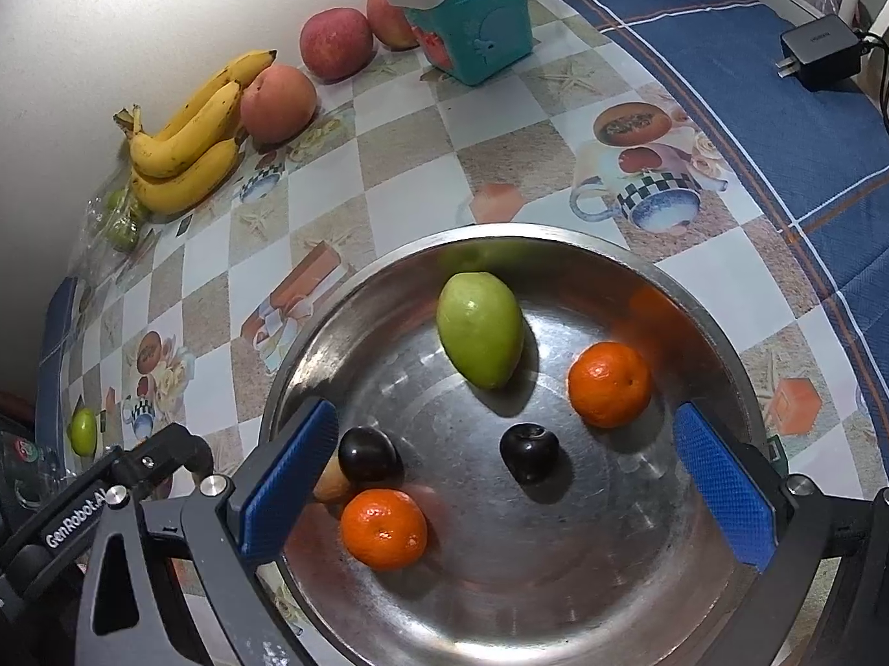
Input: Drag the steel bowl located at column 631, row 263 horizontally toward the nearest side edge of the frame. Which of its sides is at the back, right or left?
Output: left
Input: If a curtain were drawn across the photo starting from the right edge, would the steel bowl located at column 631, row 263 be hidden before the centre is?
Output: yes
